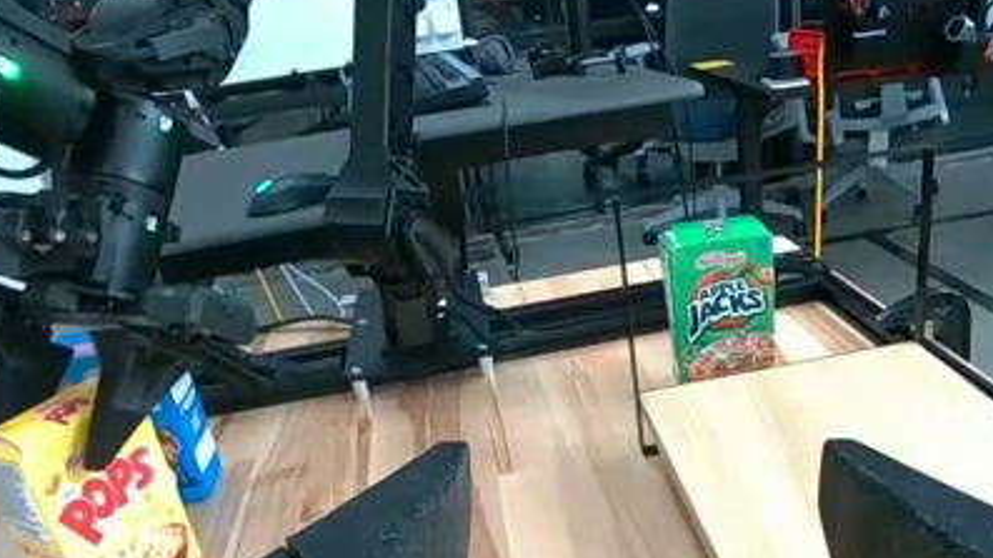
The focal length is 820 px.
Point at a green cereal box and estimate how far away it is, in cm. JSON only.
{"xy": [716, 248], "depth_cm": 57.9}
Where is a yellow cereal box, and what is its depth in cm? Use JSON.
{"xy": [108, 546], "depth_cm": 45.1}
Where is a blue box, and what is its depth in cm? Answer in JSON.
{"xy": [181, 424], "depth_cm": 54.6}
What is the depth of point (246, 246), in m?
0.971
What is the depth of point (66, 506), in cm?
42.9
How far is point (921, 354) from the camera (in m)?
0.545
